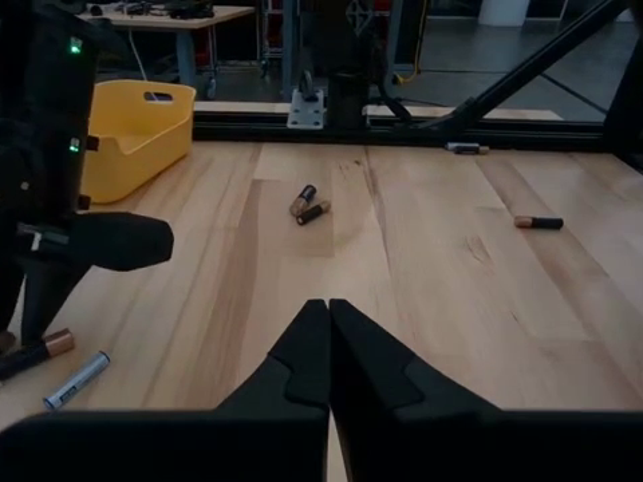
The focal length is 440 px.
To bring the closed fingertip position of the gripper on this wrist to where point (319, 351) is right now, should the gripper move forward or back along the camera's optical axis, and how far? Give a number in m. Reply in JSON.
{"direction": "back", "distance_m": 0.034}

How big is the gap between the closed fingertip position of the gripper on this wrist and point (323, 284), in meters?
0.244

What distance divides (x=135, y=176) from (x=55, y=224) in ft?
0.729

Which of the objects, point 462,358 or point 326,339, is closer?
point 326,339

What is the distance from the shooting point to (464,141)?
61.1cm

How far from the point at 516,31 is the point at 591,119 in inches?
217.68

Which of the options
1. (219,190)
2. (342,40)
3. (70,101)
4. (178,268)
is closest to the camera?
(70,101)

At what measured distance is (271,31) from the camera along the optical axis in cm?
344.9

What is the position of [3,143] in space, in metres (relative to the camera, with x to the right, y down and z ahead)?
(-0.179, -0.055, 0.228)

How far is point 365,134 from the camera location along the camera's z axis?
1.973 ft

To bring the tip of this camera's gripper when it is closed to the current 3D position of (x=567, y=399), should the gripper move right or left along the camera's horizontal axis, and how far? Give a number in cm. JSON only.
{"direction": "right", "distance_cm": 14.8}

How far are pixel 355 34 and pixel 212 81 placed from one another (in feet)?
10.314

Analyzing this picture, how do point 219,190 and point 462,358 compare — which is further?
point 219,190

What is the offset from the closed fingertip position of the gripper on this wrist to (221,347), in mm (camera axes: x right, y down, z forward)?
(-69, 53, 182)

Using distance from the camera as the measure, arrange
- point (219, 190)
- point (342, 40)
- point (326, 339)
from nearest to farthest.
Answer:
point (326, 339), point (219, 190), point (342, 40)

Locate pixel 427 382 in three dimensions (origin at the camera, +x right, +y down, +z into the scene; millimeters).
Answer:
(16, 21, 66)

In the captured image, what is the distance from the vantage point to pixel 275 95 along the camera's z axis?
10.993 ft

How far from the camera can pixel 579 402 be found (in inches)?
10.76

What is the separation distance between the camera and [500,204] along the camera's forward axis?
1.580 feet

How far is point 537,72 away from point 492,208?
0.708 feet

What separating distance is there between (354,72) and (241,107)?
225 mm

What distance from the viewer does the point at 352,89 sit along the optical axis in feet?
1.903

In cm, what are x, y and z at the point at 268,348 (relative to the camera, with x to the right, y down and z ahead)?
(-3.6, 7.3, 29.3)

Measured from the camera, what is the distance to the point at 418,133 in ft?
1.983

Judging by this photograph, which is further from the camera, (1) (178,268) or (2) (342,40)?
(2) (342,40)

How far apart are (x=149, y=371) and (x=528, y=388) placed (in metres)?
0.239

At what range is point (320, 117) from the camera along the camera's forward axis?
0.626 m
